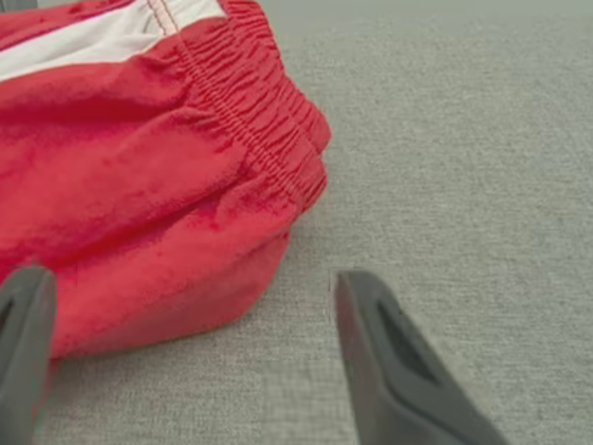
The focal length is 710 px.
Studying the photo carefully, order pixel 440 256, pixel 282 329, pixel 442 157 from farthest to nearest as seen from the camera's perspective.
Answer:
pixel 442 157
pixel 440 256
pixel 282 329

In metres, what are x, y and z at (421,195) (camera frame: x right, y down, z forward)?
(0.044, -0.009, 0.267)

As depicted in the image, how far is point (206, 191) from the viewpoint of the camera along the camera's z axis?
197 millimetres

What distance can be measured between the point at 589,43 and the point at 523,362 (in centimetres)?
24.0

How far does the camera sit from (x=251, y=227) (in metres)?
0.197

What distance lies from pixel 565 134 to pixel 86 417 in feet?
0.737

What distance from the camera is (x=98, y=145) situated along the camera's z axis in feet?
0.640

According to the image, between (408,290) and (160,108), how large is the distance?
0.095 meters

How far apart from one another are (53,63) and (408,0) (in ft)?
1.838

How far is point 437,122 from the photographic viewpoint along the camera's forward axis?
12.22 inches

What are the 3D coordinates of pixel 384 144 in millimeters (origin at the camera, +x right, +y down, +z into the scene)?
(34, -31, 292)

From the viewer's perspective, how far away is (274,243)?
0.206m

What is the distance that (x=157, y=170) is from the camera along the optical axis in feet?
0.635

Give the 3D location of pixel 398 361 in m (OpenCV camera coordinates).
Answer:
(0.012, 0.017, 0.091)

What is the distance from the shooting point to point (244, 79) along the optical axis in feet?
0.676

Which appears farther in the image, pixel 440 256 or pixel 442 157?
pixel 442 157

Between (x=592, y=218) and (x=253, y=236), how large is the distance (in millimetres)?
133

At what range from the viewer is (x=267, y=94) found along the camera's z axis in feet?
0.683

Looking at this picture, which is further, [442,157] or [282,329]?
[442,157]

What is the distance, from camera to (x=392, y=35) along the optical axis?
39.3 centimetres

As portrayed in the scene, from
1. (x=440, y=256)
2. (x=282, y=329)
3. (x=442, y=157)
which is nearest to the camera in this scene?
(x=282, y=329)

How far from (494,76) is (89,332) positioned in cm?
24.5
